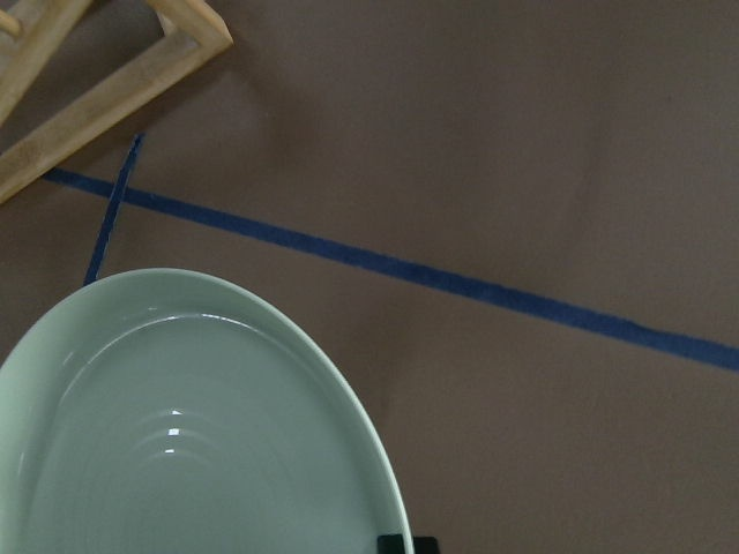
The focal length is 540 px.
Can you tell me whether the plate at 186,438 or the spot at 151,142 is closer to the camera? The plate at 186,438
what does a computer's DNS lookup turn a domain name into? an IP address
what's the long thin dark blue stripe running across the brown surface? a strip of blue tape
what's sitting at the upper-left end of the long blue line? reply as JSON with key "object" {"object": "wooden frame"}
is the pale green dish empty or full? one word empty
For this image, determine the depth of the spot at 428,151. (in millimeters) Around 284 millimeters
